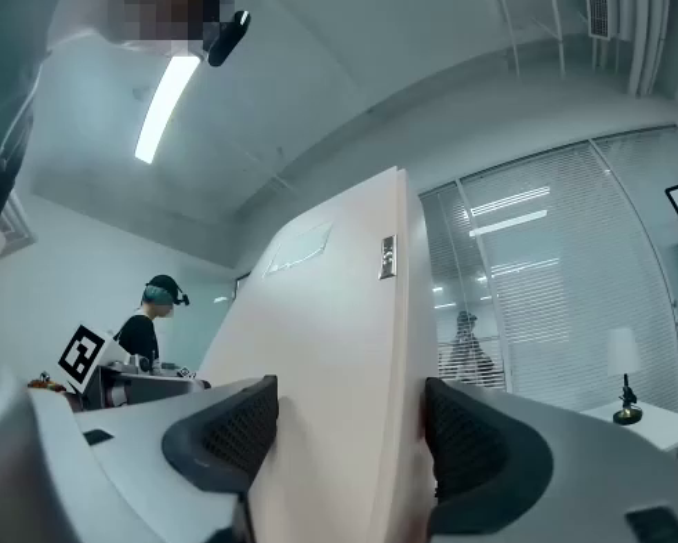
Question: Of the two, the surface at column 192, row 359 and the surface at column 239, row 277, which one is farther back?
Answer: surface at column 239, row 277

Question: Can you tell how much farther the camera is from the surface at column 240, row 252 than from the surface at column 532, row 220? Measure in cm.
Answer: 224

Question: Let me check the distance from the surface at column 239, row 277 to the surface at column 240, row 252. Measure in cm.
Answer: 45

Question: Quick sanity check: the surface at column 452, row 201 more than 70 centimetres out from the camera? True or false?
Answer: True.

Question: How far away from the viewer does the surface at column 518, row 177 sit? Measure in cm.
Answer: 105

